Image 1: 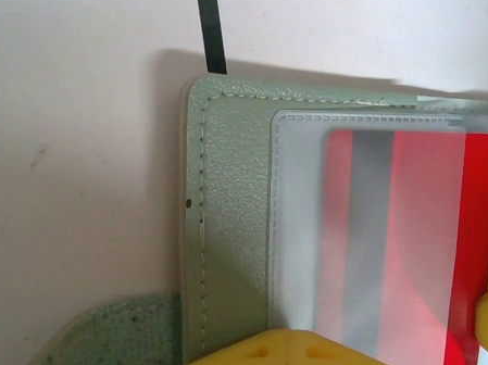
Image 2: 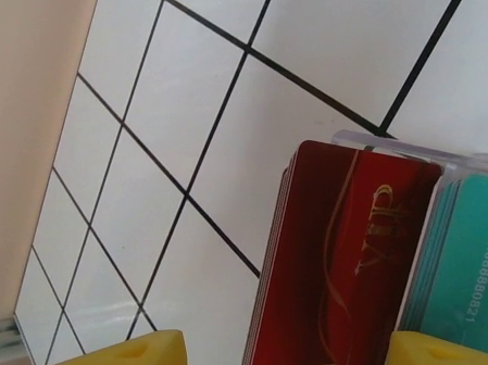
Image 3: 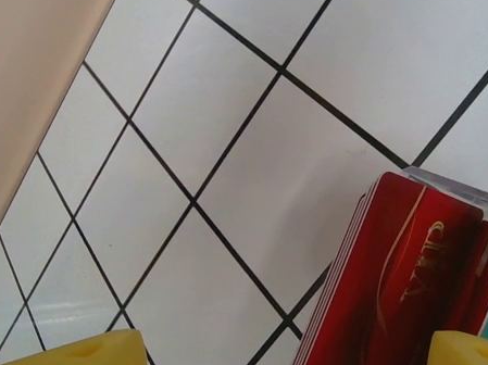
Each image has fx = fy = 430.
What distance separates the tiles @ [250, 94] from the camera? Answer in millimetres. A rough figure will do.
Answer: 263 mm
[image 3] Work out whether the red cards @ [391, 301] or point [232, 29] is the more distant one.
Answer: point [232, 29]
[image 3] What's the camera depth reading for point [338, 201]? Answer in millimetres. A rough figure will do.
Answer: 215 mm
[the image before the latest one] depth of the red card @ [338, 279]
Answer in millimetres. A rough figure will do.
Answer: 127 mm
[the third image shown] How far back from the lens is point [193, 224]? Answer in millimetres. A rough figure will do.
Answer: 278 mm
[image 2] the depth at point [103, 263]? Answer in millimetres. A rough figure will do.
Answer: 362 mm
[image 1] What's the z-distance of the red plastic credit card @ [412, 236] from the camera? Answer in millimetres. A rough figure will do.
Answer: 102 mm
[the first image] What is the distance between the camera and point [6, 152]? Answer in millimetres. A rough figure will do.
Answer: 72 mm
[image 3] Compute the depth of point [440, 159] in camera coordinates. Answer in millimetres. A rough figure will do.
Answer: 185 mm
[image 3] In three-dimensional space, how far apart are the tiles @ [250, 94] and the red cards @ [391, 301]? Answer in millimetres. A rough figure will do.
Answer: 165 mm
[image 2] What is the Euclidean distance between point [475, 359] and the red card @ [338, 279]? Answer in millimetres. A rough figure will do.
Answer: 57 mm
